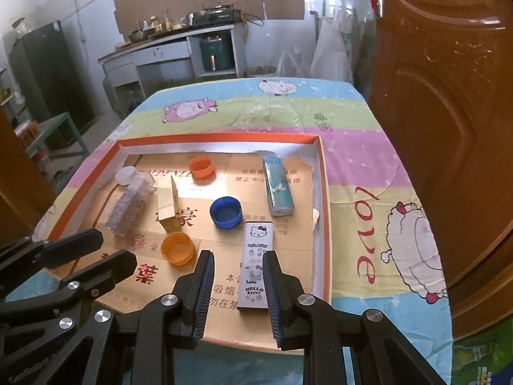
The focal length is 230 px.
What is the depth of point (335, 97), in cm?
39.7
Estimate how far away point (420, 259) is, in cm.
16.0
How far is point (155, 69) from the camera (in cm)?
163.2
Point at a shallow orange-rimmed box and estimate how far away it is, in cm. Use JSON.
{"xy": [251, 332], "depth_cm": 14.7}
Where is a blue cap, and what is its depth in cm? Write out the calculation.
Location: (225, 209)
Opposite edges: (224, 196), (227, 228)
Size in the image = √((227 − 224)² + (228 − 196)²) = 32 px
Physical size ≈ 3.1 cm
Depth = focal length × physical size ÷ size in the image = 230 × 3.1 ÷ 32 = 22.3 cm
